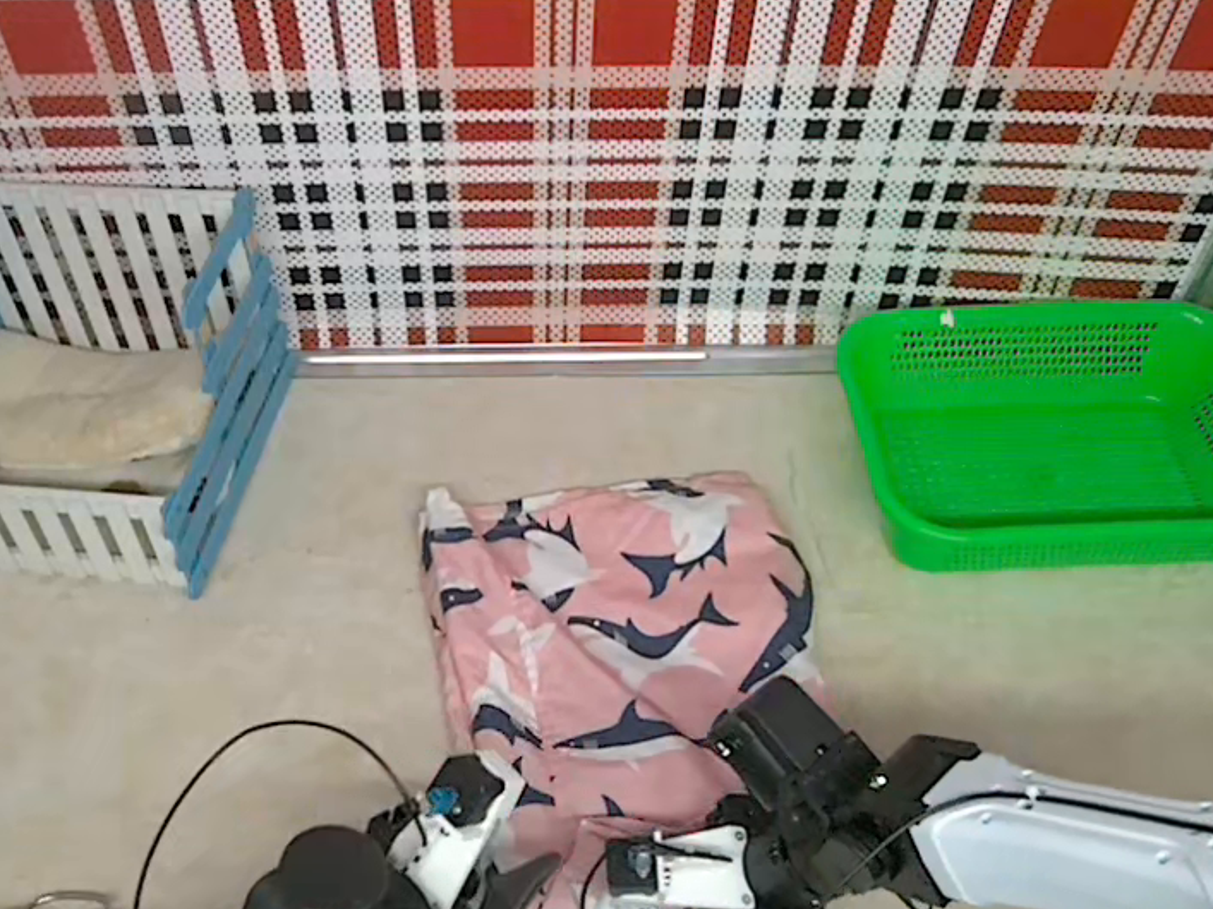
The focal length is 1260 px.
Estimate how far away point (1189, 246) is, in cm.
117.9
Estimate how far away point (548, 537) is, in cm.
109.6
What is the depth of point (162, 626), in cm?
105.2
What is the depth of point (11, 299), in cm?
119.9
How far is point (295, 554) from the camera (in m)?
1.098
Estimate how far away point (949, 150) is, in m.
1.116
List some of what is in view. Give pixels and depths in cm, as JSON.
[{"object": "pink shark print shorts", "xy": [594, 644], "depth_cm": 103.2}, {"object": "beige folded towel", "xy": [2, 402], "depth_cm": 114.0}, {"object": "blue and white slatted crate", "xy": [66, 374], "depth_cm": 117.5}, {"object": "green plastic basket", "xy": [1031, 438], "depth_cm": 118.3}]
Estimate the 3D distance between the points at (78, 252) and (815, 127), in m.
0.669
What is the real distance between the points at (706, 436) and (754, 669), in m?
0.282
